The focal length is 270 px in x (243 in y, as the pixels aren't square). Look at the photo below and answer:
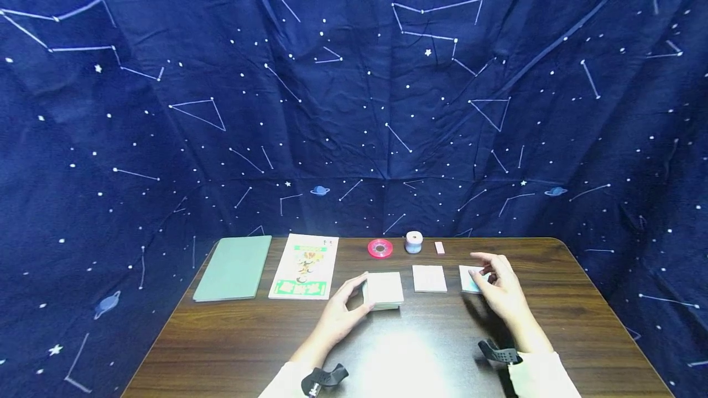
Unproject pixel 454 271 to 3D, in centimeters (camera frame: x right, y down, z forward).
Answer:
(23.1, 20.5, 69.9)

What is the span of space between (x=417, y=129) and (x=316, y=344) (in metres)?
0.53

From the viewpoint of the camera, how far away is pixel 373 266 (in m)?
0.73

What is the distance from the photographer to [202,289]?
659 mm

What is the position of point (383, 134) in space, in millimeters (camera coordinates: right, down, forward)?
(43, -166, 623)

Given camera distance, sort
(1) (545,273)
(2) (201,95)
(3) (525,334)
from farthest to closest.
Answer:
1. (1) (545,273)
2. (2) (201,95)
3. (3) (525,334)

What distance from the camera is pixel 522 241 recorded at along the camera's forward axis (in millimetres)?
777

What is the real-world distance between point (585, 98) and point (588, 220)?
0.37 m

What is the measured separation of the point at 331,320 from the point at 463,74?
601 mm

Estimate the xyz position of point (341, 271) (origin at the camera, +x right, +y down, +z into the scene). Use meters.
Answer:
(-0.062, 0.211, 0.710)

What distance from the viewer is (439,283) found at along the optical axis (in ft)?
2.19

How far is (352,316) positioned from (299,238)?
0.32 meters

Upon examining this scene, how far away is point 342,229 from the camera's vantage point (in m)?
0.80

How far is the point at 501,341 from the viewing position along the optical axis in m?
0.58

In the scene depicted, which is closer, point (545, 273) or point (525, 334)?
point (525, 334)

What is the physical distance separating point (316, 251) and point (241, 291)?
0.21 m

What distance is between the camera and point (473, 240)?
0.78 m

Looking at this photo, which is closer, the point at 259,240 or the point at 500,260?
the point at 500,260

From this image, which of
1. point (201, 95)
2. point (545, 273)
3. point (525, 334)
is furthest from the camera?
point (545, 273)

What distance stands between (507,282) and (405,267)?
260 mm

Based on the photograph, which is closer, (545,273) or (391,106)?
(391,106)

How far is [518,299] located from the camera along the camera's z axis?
514 millimetres

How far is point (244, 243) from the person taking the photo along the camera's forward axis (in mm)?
766
